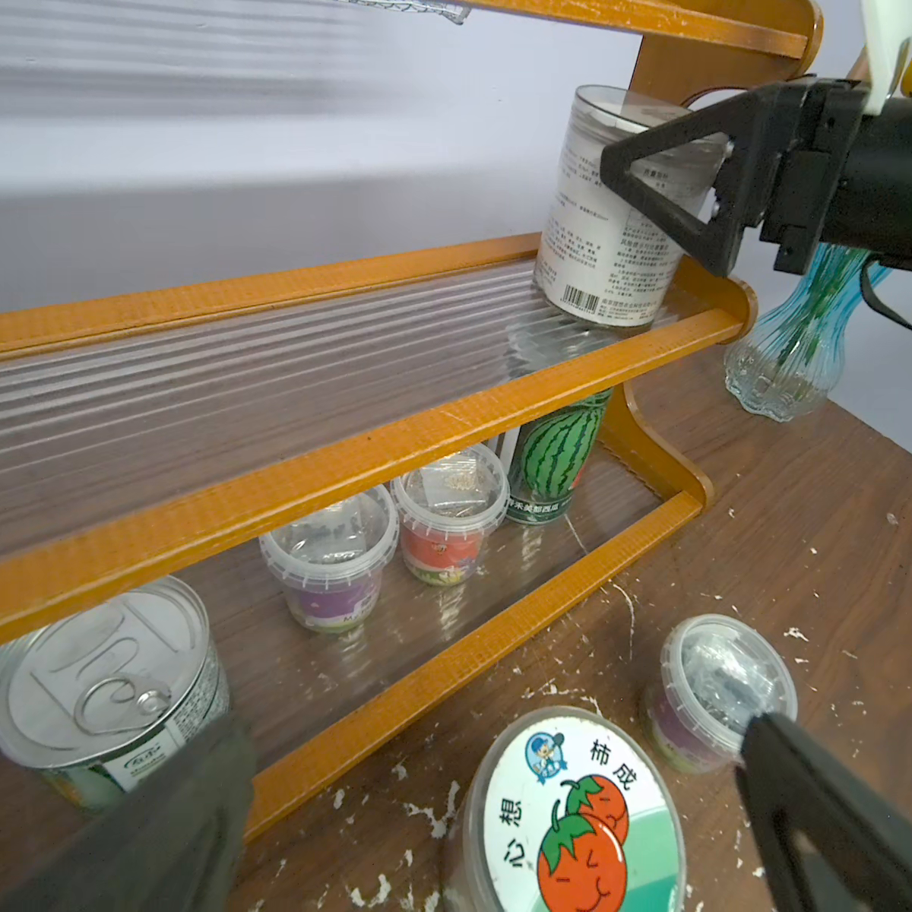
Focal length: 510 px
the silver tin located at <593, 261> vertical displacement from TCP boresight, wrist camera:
5 cm up
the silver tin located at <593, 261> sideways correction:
6 cm right
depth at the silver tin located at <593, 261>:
28 cm
